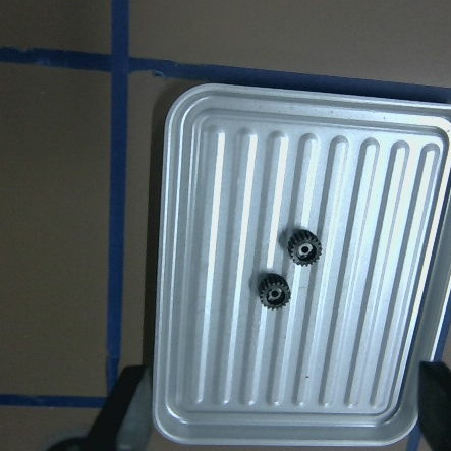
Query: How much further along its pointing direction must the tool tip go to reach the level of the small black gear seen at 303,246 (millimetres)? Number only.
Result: 156
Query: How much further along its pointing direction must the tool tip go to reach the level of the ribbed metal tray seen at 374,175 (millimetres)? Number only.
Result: 155
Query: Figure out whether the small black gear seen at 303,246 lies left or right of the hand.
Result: right
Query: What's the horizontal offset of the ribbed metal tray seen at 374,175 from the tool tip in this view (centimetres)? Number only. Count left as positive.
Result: -7.1
